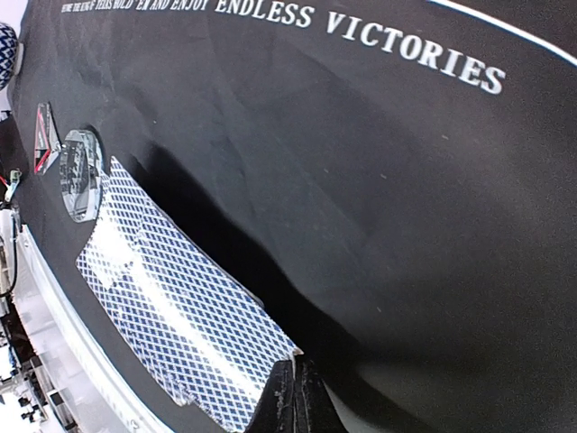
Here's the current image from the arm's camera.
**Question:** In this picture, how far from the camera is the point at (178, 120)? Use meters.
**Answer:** 0.113

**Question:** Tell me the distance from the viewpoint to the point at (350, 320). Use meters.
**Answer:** 0.089

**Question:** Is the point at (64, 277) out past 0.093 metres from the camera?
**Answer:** yes

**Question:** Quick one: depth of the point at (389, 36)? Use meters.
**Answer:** 0.070

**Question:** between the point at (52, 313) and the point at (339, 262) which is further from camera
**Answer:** point at (52, 313)

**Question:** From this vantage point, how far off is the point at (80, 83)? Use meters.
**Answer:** 0.161

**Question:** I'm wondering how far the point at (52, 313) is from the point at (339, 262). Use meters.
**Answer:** 0.381

